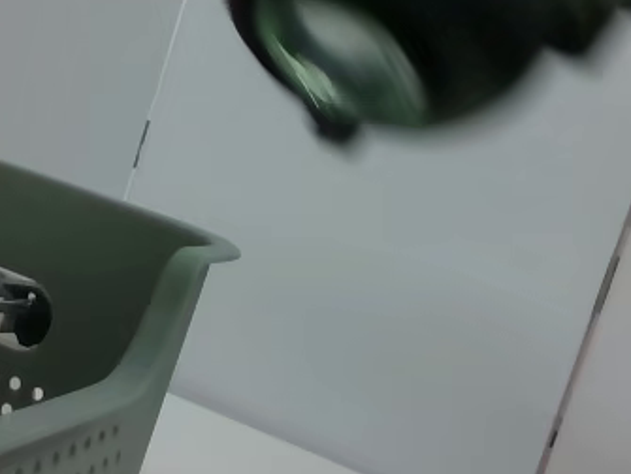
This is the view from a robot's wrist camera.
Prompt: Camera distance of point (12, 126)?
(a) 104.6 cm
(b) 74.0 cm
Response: b

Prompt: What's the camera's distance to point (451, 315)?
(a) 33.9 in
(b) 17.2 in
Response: a

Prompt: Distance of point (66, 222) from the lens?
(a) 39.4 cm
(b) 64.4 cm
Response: a

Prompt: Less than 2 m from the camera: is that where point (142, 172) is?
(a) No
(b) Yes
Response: b

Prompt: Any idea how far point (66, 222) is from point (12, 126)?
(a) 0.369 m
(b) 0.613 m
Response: a

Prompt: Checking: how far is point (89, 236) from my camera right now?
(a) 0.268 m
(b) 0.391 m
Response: b

